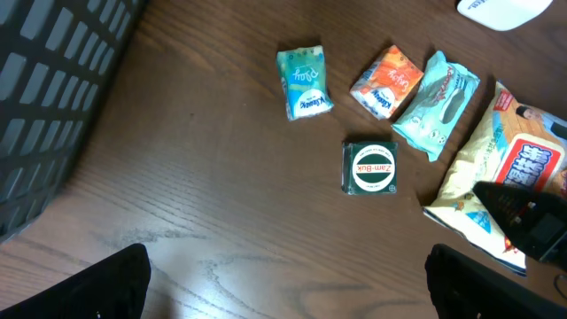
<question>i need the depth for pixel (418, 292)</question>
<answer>39.4 cm</answer>
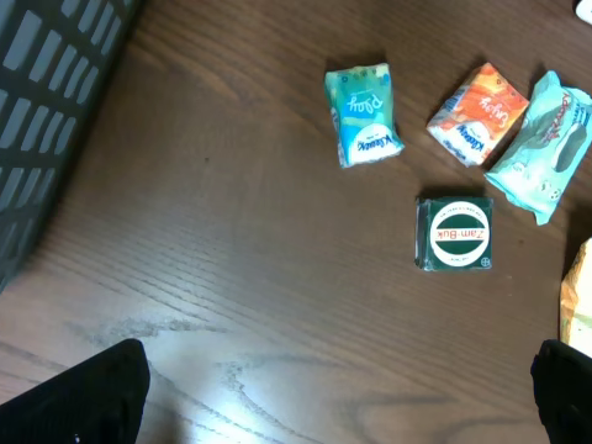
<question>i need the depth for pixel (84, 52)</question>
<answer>24.7 cm</answer>
